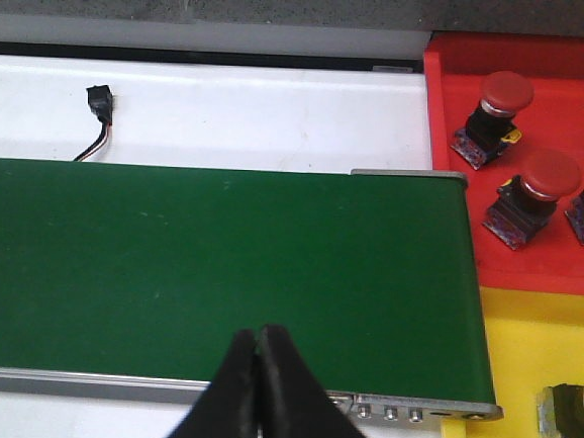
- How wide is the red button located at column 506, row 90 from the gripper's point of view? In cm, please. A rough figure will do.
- ~4 centimetres
